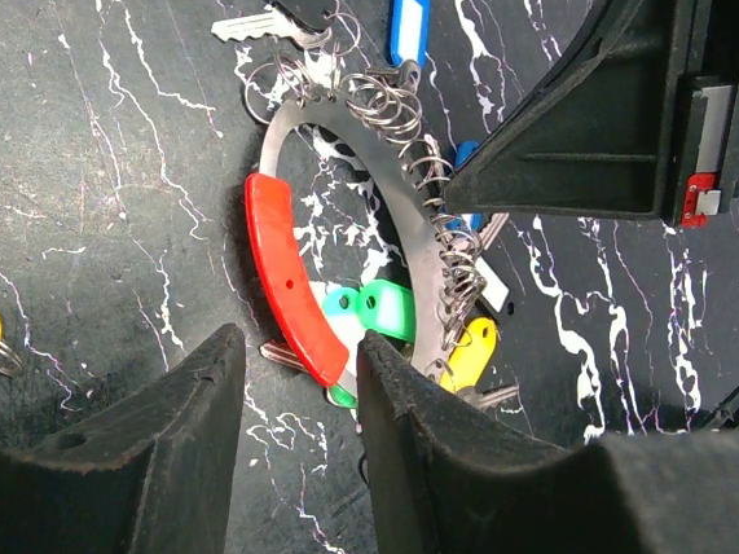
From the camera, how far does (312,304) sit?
8.23 inches

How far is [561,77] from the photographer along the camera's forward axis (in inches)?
8.46

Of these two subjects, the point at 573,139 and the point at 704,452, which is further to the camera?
the point at 573,139

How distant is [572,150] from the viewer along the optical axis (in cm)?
21.9

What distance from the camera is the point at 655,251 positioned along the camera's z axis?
1.252ft

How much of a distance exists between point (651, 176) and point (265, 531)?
19.3 centimetres

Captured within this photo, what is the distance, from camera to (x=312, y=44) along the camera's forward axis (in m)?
0.227

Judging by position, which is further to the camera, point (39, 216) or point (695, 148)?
point (695, 148)

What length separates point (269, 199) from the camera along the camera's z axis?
0.657ft

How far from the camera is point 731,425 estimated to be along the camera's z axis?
435mm

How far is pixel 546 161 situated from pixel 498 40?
0.350ft

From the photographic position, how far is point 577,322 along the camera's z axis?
328mm

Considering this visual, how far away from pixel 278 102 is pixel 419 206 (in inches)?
3.12

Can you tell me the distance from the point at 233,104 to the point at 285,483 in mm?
146

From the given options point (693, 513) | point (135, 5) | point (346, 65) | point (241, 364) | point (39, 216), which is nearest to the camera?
point (693, 513)

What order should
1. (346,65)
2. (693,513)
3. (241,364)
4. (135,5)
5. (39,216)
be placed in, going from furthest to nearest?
1. (346,65)
2. (135,5)
3. (39,216)
4. (241,364)
5. (693,513)

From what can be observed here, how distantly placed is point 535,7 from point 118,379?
0.946ft

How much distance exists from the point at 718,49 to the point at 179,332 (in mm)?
200

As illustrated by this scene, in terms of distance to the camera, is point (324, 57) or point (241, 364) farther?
point (324, 57)

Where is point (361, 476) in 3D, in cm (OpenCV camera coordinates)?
(-0.4, 8.3, 23.5)

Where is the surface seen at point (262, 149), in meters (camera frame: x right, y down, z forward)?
(-0.041, -0.049, 0.211)

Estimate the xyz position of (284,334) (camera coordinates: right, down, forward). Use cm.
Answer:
(-3.1, 2.1, 20.2)

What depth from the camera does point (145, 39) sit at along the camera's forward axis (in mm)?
186
